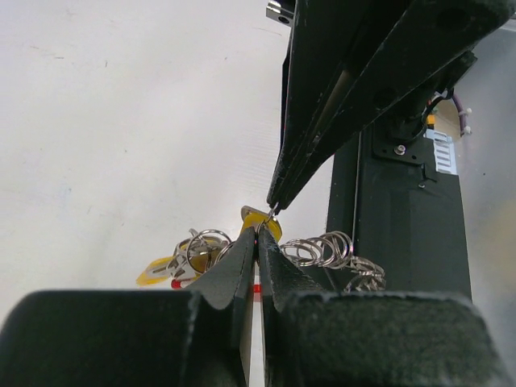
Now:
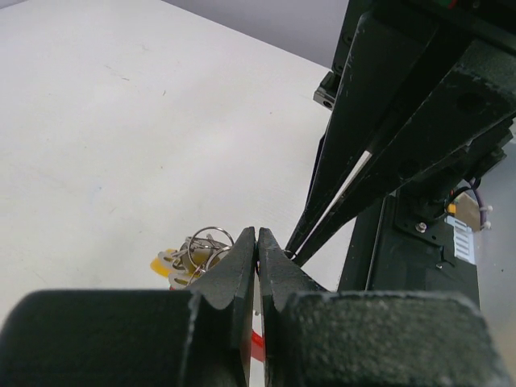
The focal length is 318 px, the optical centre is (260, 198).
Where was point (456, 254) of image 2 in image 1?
[438, 168]
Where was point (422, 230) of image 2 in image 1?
[402, 152]
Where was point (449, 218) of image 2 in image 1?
[428, 131]
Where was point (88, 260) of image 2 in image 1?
[80, 265]
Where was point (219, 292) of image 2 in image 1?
on the gripper
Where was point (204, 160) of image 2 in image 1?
[167, 132]
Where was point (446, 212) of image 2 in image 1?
[424, 126]
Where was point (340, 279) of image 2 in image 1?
[327, 218]
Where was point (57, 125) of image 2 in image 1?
[3, 131]
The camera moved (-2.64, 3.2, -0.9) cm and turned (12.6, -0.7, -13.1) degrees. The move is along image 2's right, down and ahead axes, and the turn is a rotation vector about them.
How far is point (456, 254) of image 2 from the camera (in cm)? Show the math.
Same point in image 1: (438, 168)
Lens distortion: small
Without the rotation = (438, 168) rotated by (-12.6, 0.7, 13.1) degrees = (440, 280)
Disparity in y = 280 − 254 = 26 px
Pixels from centre = 280 − 198 = 82 px
Depth = (focal length × move down − pixels from centre × move ahead) / disparity = (318 × 3.2 − 82 × (-0.9)) / 26 = (1017.6 − (-73.8)) / 26 = 1091.4 / 26 = 42.0 cm
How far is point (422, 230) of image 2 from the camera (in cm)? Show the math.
Same point in image 1: (402, 152)
Lens distortion: small
Without the rotation = (402, 152) rotated by (-12.6, 0.7, 13.1) degrees = (406, 256)
Disparity in y = 256 − 230 = 26 px
Pixels from centre = 256 − 198 = 58 px
Depth = (focal length × move down − pixels from centre × move ahead) / disparity = (318 × 3.2 − 58 × (-0.9)) / 26 = (1017.6 − (-52.2)) / 26 = 1069.8 / 26 = 41.1 cm
